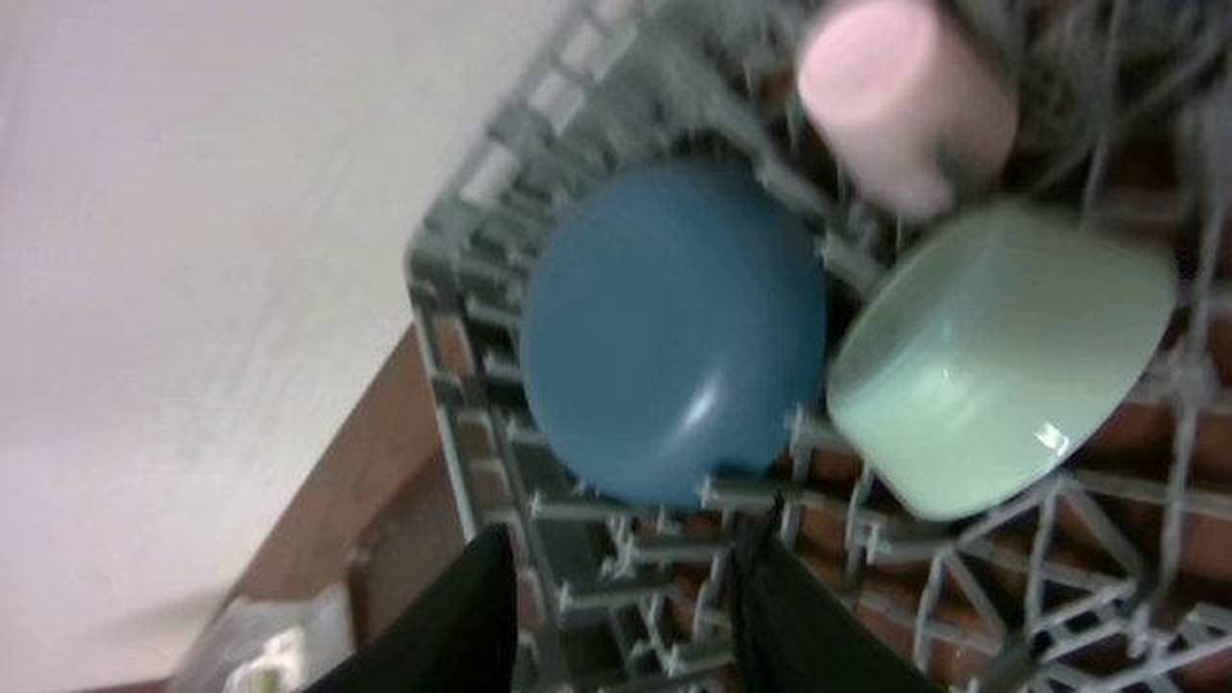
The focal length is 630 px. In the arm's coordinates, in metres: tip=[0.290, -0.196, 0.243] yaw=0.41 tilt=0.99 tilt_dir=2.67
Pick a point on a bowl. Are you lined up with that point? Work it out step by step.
Bowl: pixel (674, 318)
Going straight down, the gripper lands at: (1013, 540)
Gap right in the picture ≈ -0.105 m
Gap up in the picture ≈ 0.099 m
Picture right, in the arm's axes = (cos(yaw), sin(yaw)) = (cos(0.41), sin(0.41)) = (0.917, 0.399)
Picture up, in the arm's axes = (-sin(yaw), cos(yaw)) = (-0.399, 0.917)
Move = gap right * picture right + gap up * picture up = -0.105 * (0.917, 0.399) + 0.099 * (-0.399, 0.917) = (-0.136, 0.049) m
Target = tip + move = (0.290, -0.196) + (-0.136, 0.049) = (0.154, -0.147) m
Length of the move = sqrt((-0.136)^2 + 0.049^2) = 0.145 m
Lined up (within 0.02 m)? 0.145 >= 0.02, so no
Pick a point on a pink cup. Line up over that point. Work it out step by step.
Pink cup: pixel (905, 95)
Going straight down, the gripper lands at: (1013, 540)
Gap right in the picture ≈ 0.009 m, ignoring height (the point only appears left of the landing spot because of the viewpoint)
Gap up in the picture ≈ 0.163 m
Picture right, in the arm's axes = (cos(yaw), sin(yaw)) = (cos(0.41), sin(0.41)) = (0.917, 0.399)
Picture up, in the arm's axes = (-sin(yaw), cos(yaw)) = (-0.399, 0.917)
Move = gap right * picture right + gap up * picture up = 0.009 * (0.917, 0.399) + 0.163 * (-0.399, 0.917) = (-0.057, 0.153) m
Target = tip + move = (0.290, -0.196) + (-0.057, 0.153) = (0.233, -0.043) m
Length of the move = sqrt((-0.057)^2 + 0.153^2) = 0.163 m
Lined up before the move (within 0.02 m)? 0.163 >= 0.02, so no
